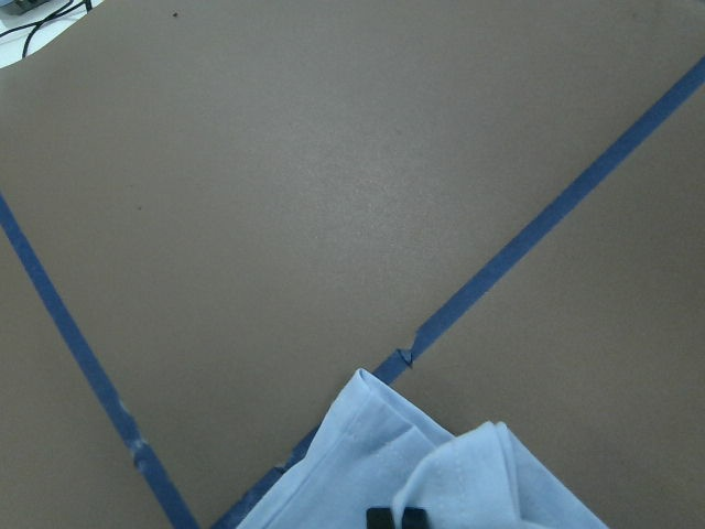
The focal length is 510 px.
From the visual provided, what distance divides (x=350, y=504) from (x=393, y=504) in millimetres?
22

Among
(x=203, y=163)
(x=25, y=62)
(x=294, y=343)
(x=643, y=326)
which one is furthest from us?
(x=25, y=62)

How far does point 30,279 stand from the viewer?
31.8 centimetres

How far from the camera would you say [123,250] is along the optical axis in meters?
0.311

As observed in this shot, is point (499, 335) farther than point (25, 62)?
No

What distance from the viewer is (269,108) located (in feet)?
1.094

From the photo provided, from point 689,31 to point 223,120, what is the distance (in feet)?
0.929

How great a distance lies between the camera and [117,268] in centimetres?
30.6

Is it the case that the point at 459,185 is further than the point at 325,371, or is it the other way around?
the point at 459,185

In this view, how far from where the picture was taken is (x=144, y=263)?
303 millimetres

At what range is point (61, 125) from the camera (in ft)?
1.229

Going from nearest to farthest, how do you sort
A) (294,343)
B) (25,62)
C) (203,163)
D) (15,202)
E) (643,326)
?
(643,326)
(294,343)
(203,163)
(15,202)
(25,62)

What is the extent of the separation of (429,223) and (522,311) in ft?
0.219

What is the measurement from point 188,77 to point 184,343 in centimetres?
20.0

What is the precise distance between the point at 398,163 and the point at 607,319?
0.447 ft

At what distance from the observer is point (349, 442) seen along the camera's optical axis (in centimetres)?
23.1

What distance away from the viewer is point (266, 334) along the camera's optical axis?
26.5cm

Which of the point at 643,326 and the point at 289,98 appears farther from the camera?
the point at 289,98

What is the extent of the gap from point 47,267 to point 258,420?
17.9 centimetres

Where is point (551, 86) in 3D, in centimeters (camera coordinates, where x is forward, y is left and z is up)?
(29.0, -11.2, 10.1)

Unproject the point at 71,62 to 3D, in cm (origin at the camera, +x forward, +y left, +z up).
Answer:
(40.5, 22.5, 16.0)

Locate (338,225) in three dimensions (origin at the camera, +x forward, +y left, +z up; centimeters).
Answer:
(28.3, 0.8, 2.1)

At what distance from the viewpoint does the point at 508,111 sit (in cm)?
29.0
